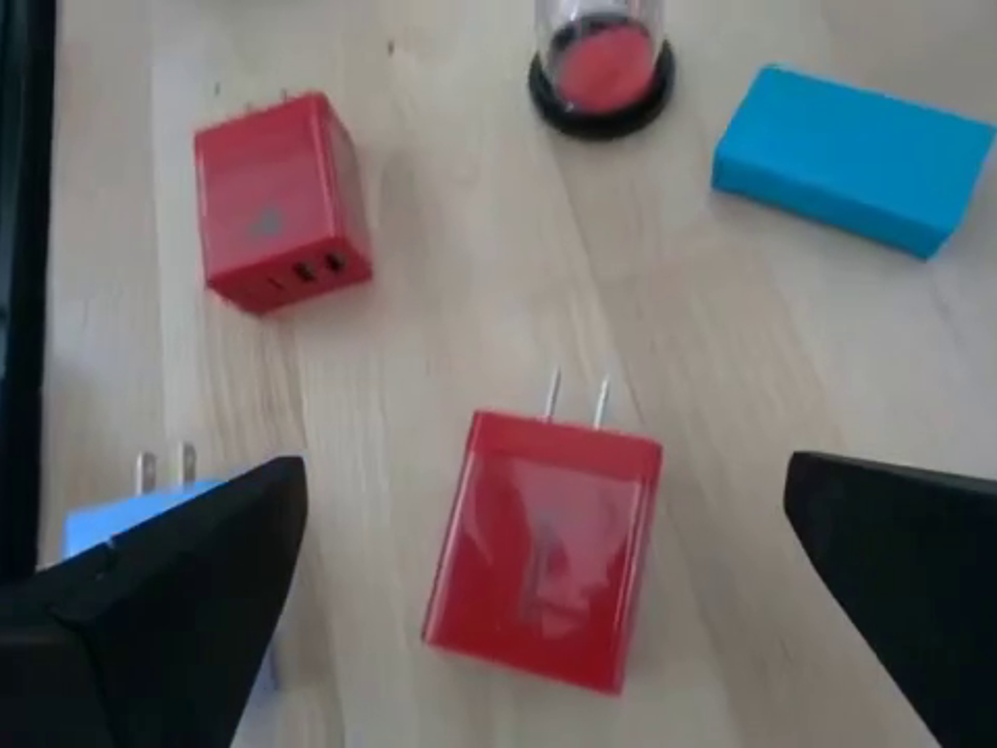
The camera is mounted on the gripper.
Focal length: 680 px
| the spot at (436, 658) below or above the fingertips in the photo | below |
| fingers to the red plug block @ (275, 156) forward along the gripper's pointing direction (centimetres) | 11.7 |
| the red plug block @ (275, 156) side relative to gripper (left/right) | left |
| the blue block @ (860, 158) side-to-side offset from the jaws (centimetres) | right 8.6 |
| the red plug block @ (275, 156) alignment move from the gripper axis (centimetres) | left 7.6; up 4.5 |
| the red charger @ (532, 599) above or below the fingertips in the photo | below |
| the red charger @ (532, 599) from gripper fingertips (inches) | 1.9 |
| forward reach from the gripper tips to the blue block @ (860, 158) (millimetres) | 89 |
